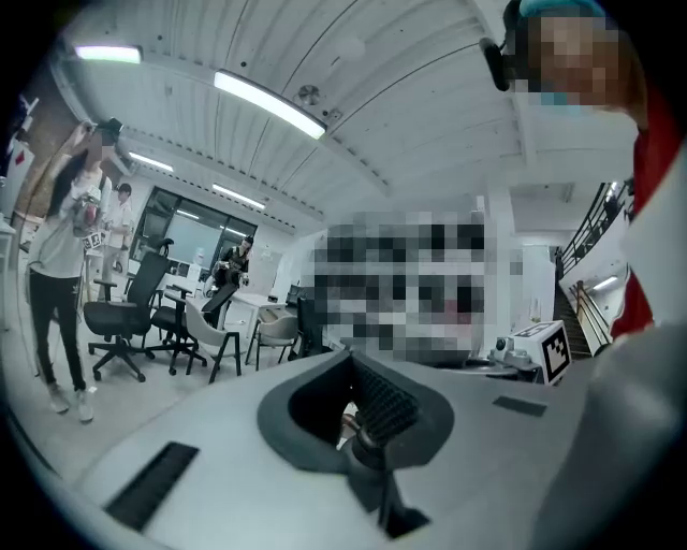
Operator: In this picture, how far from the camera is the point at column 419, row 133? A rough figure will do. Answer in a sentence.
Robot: The picture puts the point at column 419, row 133 at a depth of 1.3 meters.
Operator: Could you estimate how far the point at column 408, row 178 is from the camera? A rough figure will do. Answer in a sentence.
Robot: The estimated depth of the point at column 408, row 178 from the camera is 2.1 meters.
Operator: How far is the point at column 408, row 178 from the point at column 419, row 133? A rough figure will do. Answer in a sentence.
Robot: The 3D distance between the point at column 408, row 178 and the point at column 419, row 133 comes to 0.7 meters.
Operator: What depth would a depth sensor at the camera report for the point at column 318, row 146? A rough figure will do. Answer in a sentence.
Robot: By my estimate, the point at column 318, row 146 is 1.6 meters from the camera.
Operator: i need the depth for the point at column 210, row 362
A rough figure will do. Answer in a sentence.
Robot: The camera sees the point at column 210, row 362 at a depth of 1.4 meters.
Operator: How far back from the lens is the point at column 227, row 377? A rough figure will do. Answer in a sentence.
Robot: In camera coordinates, the point at column 227, row 377 has a depth of 1.3 meters.
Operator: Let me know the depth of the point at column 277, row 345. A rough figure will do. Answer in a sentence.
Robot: The depth at the point at column 277, row 345 is 1.6 meters.
